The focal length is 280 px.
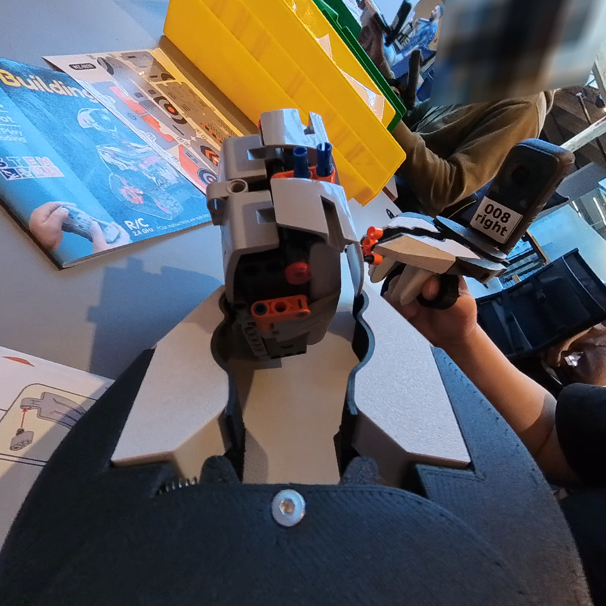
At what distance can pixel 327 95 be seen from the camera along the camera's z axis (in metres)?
0.304

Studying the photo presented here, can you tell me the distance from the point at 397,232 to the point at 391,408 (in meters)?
0.170

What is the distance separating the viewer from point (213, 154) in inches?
9.99

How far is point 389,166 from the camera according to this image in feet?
1.117

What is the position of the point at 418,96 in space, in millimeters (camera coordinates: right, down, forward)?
(576, -1041, 1477)

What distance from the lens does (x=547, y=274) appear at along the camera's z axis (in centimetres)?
156.4

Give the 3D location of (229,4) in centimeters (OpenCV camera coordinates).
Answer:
(-6.9, -27.5, 26.8)

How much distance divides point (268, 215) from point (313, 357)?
15.0 centimetres

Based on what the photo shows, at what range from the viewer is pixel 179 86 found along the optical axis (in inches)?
10.55

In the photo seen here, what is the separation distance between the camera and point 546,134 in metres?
5.105

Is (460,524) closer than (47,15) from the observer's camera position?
Yes

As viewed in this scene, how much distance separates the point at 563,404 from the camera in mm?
358

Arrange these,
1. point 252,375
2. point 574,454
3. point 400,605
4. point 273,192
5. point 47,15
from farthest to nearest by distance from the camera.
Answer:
point 574,454 → point 47,15 → point 252,375 → point 273,192 → point 400,605

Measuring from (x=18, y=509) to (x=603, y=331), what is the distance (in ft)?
6.462

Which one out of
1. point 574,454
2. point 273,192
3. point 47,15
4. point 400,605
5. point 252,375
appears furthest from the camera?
point 574,454

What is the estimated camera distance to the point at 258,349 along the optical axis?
15.3cm

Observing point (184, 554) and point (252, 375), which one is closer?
point (184, 554)

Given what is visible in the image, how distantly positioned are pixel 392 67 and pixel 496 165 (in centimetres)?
91.2

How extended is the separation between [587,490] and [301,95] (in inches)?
20.14

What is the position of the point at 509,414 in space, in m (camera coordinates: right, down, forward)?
(0.253, 0.138, 0.353)

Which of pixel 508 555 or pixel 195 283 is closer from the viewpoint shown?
pixel 508 555

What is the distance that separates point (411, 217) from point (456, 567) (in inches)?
10.08

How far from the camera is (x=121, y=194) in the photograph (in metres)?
0.169
